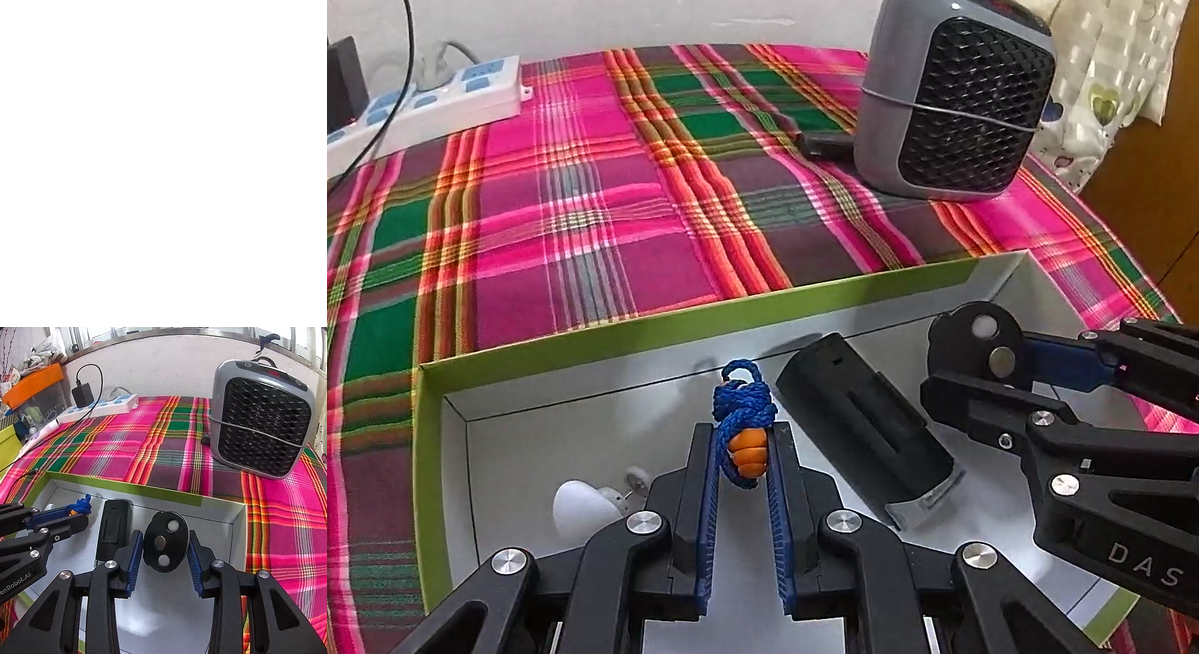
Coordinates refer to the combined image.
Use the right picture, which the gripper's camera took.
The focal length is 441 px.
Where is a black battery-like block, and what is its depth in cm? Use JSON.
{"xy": [870, 432], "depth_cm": 12.4}
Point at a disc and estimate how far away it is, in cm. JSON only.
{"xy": [977, 350], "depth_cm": 13.9}
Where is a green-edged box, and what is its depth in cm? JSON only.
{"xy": [626, 332], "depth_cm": 12.3}
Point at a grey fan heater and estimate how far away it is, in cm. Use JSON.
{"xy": [955, 82], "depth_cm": 17.3}
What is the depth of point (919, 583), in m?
0.063
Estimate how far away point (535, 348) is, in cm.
11.4
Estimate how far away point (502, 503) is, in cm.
11.4
